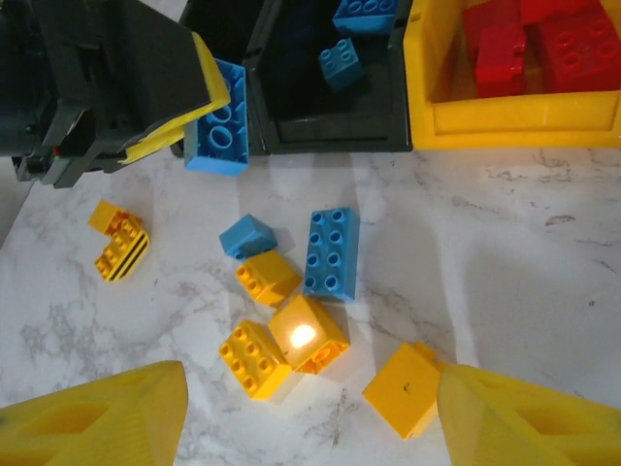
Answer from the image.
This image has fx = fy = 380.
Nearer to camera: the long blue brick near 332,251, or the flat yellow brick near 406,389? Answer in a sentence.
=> Comparing the long blue brick near 332,251 with the flat yellow brick near 406,389, the nearer to the camera is the flat yellow brick.
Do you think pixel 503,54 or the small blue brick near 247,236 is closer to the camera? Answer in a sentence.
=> In the comparison between pixel 503,54 and the small blue brick near 247,236, the closer to the camera is pixel 503,54.
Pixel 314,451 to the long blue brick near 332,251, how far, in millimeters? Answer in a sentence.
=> As the crow flies, pixel 314,451 to the long blue brick near 332,251 is 129 millimeters.
